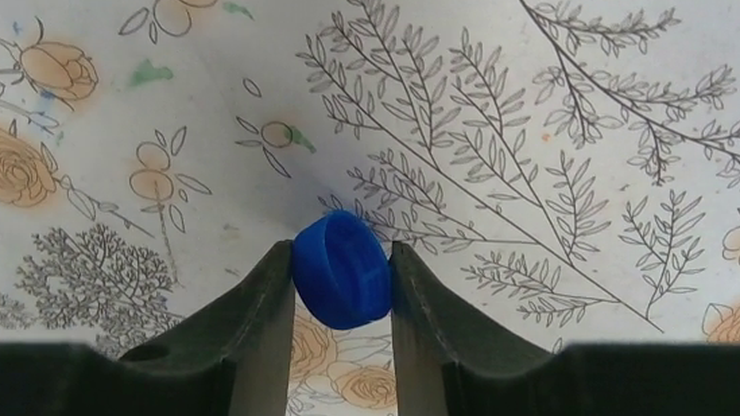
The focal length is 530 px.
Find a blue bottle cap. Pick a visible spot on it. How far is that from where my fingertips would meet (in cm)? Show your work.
Where the fingertips would meet: pixel (344, 253), depth ≈ 14.9 cm
Blue bottle cap: pixel (341, 272), depth ≈ 14.3 cm
Forward = object depth - fingertip depth = 14.3 - 14.9 = -0.6 cm
Right of the fingertips ≈ -0.1 cm
Down from the fingertips ≈ 0.4 cm
Distance = sqrt(forward^2 + right^2 + down^2) = sqrt((-0.6)^2 + (-0.1)^2 + 0.4^2) = 0.7 cm
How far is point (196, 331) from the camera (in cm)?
8.4
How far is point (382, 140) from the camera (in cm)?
14.3
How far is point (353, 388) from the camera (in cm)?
20.5
